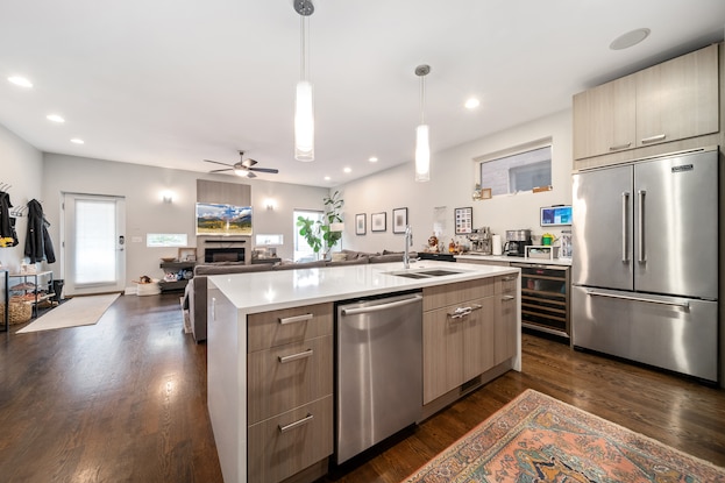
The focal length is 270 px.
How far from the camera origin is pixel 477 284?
2.04m

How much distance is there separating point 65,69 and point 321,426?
3846mm

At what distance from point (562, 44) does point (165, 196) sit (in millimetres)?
7375

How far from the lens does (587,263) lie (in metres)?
2.75

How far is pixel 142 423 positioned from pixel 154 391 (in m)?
0.42

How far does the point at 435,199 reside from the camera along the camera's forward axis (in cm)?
531

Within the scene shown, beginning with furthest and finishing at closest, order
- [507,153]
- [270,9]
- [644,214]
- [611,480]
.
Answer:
1. [507,153]
2. [644,214]
3. [270,9]
4. [611,480]

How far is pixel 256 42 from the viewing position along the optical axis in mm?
2224

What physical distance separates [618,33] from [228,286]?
11.2ft

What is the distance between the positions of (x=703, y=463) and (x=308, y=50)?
3658 millimetres

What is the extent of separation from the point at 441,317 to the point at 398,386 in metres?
0.51

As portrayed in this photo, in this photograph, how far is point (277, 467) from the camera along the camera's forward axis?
1157mm

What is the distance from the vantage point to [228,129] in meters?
4.05

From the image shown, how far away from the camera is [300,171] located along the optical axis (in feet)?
21.7

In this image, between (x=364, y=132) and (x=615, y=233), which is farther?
(x=364, y=132)

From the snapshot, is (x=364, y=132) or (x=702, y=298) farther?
(x=364, y=132)

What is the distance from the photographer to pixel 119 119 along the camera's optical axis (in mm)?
3682

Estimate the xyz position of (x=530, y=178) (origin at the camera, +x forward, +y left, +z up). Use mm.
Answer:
(4034, -2496, 933)

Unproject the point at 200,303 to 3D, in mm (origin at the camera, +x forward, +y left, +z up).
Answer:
(2996, 1767, -676)

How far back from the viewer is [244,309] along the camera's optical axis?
104 cm

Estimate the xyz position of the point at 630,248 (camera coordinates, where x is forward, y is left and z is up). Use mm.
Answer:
(2463, -2429, -64)

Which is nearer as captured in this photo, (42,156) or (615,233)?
(615,233)

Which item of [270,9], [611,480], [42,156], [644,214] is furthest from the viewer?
[42,156]
